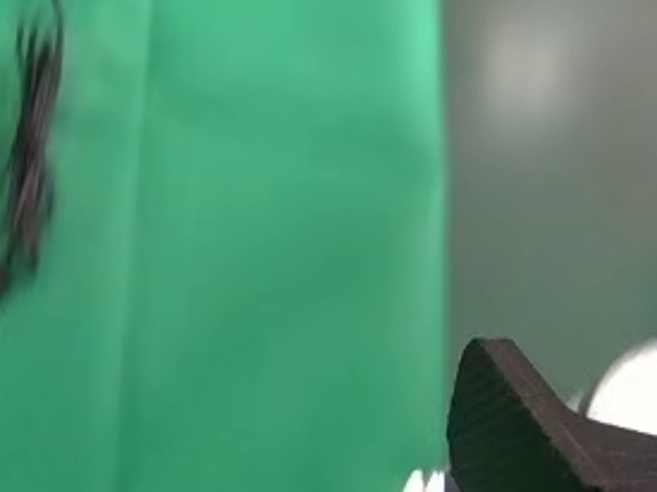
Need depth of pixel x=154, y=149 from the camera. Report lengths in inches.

20.5 inches

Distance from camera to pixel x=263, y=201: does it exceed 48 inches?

no

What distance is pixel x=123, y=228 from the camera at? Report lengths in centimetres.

49.7 centimetres

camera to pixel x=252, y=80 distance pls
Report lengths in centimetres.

55.4 centimetres

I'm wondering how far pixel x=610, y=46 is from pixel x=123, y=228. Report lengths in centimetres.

29.1 centimetres

